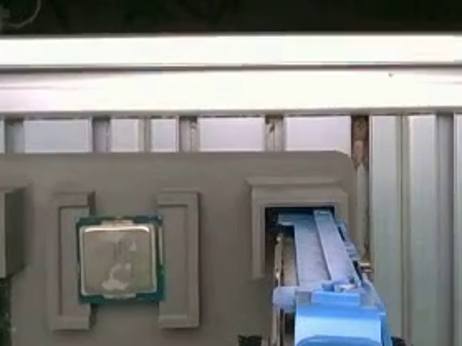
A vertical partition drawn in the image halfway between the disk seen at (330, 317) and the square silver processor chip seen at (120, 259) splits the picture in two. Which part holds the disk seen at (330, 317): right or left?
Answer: right
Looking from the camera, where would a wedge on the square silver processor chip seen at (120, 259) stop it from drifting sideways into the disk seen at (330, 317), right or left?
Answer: right
